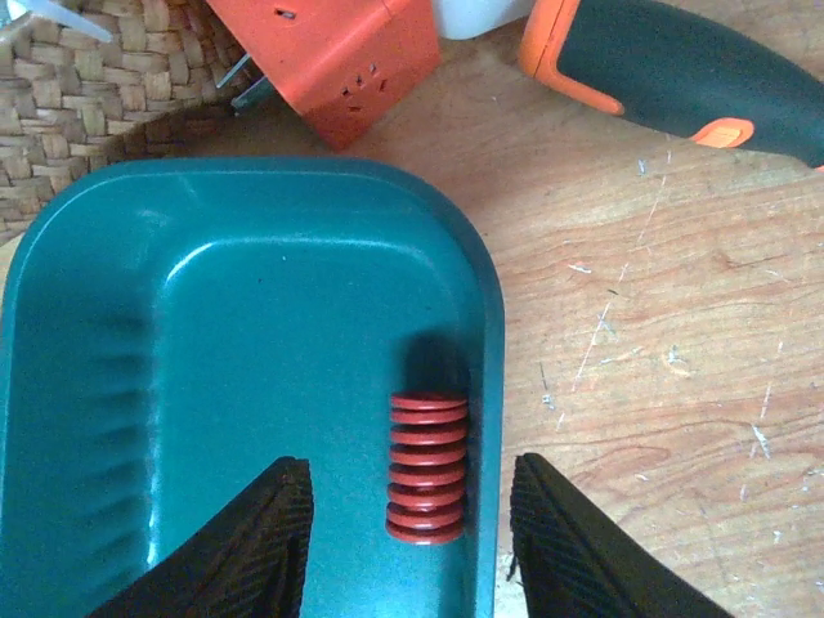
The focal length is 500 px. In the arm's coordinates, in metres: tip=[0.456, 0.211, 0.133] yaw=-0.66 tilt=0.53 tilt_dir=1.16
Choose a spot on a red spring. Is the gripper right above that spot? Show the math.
Red spring: at (428, 470)
Where the gripper would land: (450, 409)
Gap right in the image ≈ -0.009 m
Gap up in the image ≈ -0.022 m
Image right, in the arm's axes = (cos(yaw), sin(yaw)) = (cos(-0.66), sin(-0.66)) = (0.790, -0.613)
Image up, in the arm's axes = (-sin(yaw), cos(yaw)) = (0.613, 0.790)
Move = gap right × image right + gap up × image up = -0.009 × (0.790, -0.613) + (-0.022) × (0.613, 0.790) = (-0.021, -0.012) m
New position = tip + move = (0.456, 0.211) + (-0.021, -0.012) = (0.435, 0.199) m
Length of the move = √((-0.021)² + (-0.012)²) = 0.024 m
Lined up (within 0.02 m)? 0.024 ≥ 0.02, so no
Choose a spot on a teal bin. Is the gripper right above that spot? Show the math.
Teal bin: at (215, 318)
Where the gripper would land: (450, 409)
Gap right in the image ≈ -0.105 m
Gap up in the image ≈ 0.034 m
Image right, in the arm's axes = (cos(yaw), sin(yaw)) = (cos(-0.66), sin(-0.66)) = (0.790, -0.613)
Image up, in the arm's axes = (-sin(yaw), cos(yaw)) = (0.613, 0.790)
Move = gap right × image right + gap up × image up = -0.105 × (0.790, -0.613) + 0.034 × (0.613, 0.790) = (-0.062, 0.091) m
New position = tip + move = (0.456, 0.211) + (-0.062, 0.091) = (0.394, 0.302) m
Length of the move = √((-0.062)² + 0.091²) = 0.110 m
Lined up (within 0.02 m)? 0.110 ≥ 0.02, so no
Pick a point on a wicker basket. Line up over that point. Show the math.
Wicker basket: at (86, 103)
Where the gripper would land: (450, 409)
Gap right in the image ≈ -0.119 m
Gap up in the image ≈ 0.105 m
Image right, in the arm's axes = (cos(yaw), sin(yaw)) = (cos(-0.66), sin(-0.66)) = (0.790, -0.613)
Image up, in the arm's axes = (-sin(yaw), cos(yaw)) = (0.613, 0.790)
Move = gap right × image right + gap up × image up = -0.119 × (0.790, -0.613) + 0.105 × (0.613, 0.790) = (-0.030, 0.156) m
New position = tip + move = (0.456, 0.211) + (-0.030, 0.156) = (0.426, 0.367) m
Length of the move = √((-0.030)² + 0.156²) = 0.159 m
Lined up already (within 0.02 m)? 0.159 ≥ 0.02, so no
